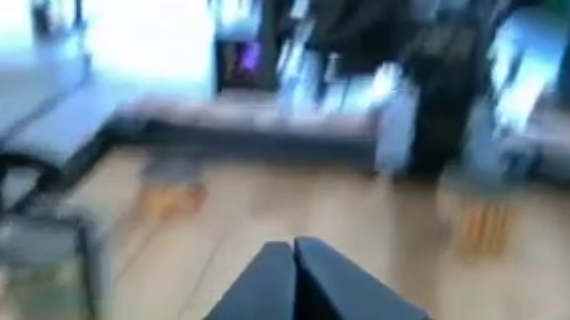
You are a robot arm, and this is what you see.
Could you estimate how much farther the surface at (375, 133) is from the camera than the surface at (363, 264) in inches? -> I'd say 8.6 inches.
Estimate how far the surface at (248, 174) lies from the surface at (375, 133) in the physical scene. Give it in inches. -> It comes to 6.5 inches.
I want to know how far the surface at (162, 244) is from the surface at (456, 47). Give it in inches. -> Approximately 11.5 inches.
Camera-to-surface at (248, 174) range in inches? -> 27.6 inches, roughly.
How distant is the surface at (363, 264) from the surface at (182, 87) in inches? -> Approximately 114.5 inches.
